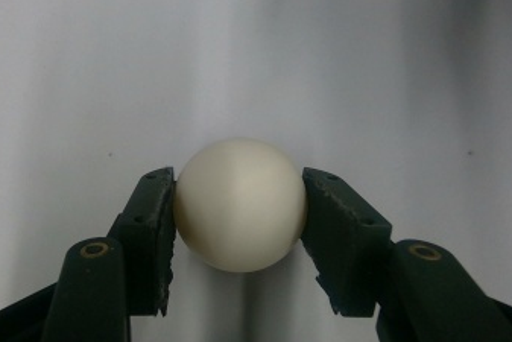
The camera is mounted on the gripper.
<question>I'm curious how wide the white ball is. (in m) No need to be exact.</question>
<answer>0.03 meters</answer>
